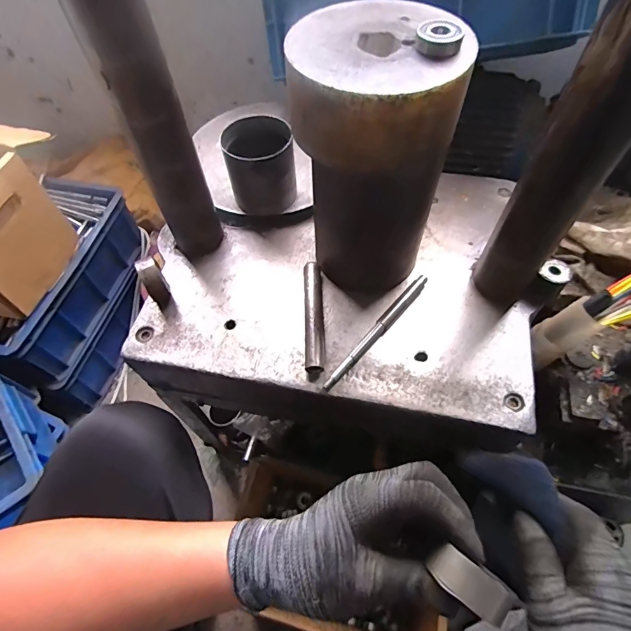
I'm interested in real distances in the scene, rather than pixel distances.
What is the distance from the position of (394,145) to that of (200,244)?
0.968 feet

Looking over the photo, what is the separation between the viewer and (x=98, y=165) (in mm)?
1072

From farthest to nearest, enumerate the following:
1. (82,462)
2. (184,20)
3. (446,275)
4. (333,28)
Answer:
(184,20) → (446,275) → (82,462) → (333,28)

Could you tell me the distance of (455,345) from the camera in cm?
45.2

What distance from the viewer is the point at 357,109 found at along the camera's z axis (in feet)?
0.924

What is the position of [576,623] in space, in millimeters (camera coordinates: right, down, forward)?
(173, 204, 262)

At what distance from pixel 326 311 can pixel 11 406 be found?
19.95 inches

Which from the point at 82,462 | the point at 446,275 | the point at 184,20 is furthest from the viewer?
the point at 184,20

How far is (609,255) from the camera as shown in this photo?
56.3 centimetres

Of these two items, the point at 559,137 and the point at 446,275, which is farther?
the point at 446,275

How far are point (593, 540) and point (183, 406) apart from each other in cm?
49.2

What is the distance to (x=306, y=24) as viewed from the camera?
0.320 m

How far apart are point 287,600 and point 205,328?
0.958ft

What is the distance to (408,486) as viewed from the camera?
0.259 m

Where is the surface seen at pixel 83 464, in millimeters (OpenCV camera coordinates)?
(-228, 146, 386)

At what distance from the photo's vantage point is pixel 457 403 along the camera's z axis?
41.3 centimetres

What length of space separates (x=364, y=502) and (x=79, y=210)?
806mm

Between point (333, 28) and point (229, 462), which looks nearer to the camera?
point (333, 28)

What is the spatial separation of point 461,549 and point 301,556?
0.102 metres

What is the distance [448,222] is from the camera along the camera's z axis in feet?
1.787

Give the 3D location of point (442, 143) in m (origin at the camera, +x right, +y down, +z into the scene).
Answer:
(0.110, -0.149, 0.342)

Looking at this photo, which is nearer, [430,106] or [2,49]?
[430,106]

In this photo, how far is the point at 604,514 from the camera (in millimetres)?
580
